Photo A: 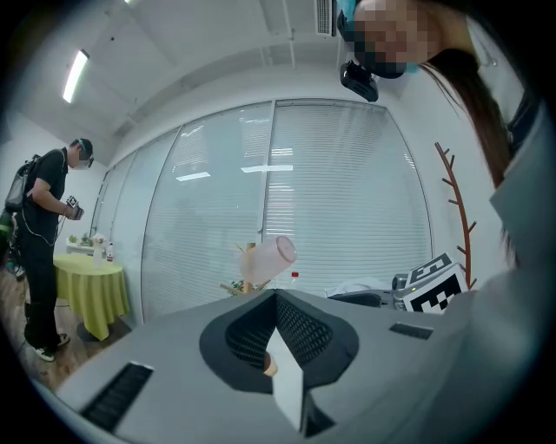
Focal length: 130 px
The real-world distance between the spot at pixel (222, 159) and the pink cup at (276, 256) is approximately 906 millimetres.
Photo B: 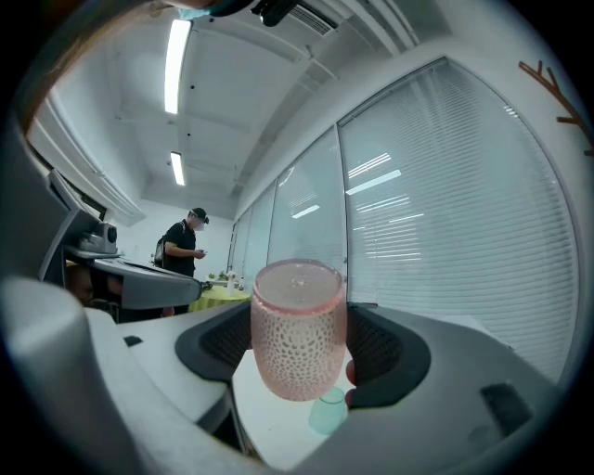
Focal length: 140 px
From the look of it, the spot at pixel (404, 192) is 553 millimetres from the camera.
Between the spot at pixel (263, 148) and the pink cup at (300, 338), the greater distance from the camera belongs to the spot at pixel (263, 148).
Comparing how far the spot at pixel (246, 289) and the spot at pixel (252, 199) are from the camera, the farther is the spot at pixel (252, 199).
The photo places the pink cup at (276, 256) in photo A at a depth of 210 millimetres.
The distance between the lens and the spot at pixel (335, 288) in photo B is 80 millimetres.
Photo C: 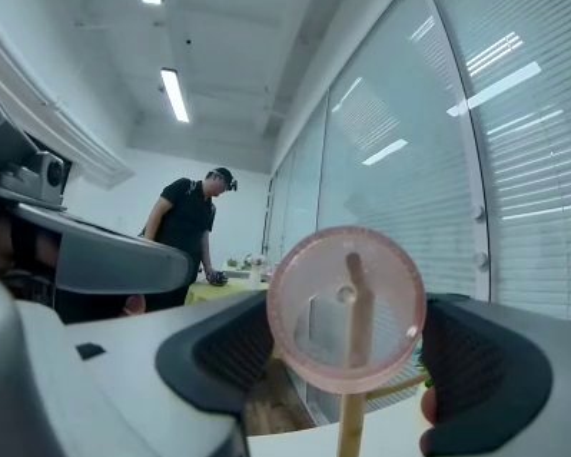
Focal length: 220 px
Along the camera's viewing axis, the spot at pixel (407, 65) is 586 millimetres out.
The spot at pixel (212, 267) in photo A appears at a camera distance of 698 millimetres.
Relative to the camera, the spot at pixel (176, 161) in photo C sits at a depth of 3897 millimetres.
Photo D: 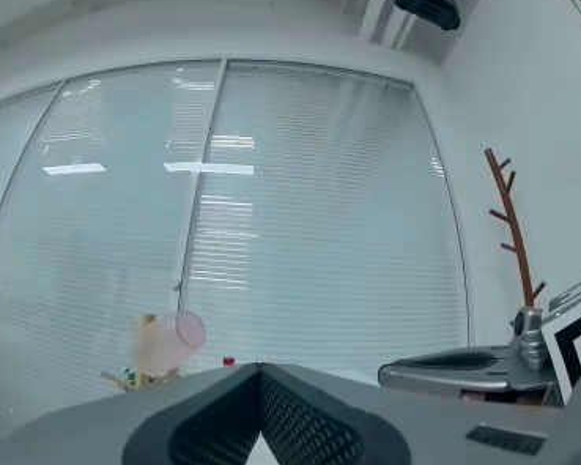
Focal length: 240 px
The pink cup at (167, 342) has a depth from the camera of 255 millimetres.
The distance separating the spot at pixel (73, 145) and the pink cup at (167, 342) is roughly 1157 millimetres.
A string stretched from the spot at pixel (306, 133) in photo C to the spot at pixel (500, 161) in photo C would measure 1818 millimetres.
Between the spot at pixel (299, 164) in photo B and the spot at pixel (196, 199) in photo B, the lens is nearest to the spot at pixel (299, 164) in photo B.
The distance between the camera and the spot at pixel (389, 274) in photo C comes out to 74 millimetres.
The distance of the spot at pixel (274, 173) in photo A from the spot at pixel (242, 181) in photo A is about 206 millimetres.
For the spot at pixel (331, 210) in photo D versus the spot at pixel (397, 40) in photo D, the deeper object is the spot at pixel (397, 40) in photo D.
